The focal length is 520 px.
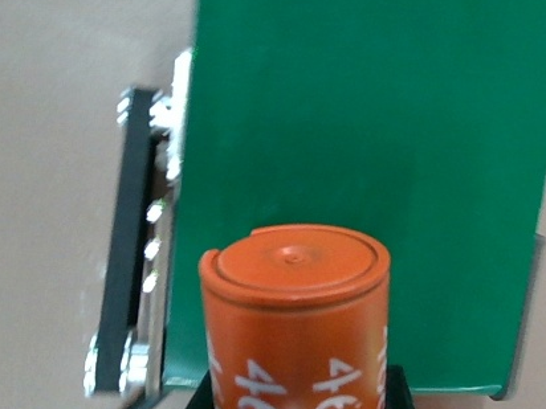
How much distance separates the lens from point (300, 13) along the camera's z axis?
18.8 cm

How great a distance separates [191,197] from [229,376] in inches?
3.65

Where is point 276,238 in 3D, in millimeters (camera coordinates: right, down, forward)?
(1, 9, 135)

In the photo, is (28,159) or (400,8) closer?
(400,8)

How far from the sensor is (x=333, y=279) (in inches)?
4.31

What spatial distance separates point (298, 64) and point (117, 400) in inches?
7.89

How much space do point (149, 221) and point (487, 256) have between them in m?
0.139

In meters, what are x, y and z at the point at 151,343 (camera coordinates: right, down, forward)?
(-0.047, 0.054, 0.208)

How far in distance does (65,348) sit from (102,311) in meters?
0.080

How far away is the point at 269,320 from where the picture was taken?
107 mm

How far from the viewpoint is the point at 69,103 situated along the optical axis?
0.255 meters

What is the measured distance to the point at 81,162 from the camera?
0.259m

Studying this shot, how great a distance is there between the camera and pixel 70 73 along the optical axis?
253 mm

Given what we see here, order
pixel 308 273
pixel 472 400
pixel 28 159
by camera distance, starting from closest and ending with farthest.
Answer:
1. pixel 308 273
2. pixel 28 159
3. pixel 472 400

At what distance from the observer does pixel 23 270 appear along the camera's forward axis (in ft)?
0.872

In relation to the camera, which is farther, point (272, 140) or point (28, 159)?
point (28, 159)

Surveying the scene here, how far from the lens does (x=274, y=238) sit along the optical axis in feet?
0.442

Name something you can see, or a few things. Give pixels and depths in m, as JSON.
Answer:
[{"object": "orange cylinder", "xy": [294, 328], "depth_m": 0.106}]
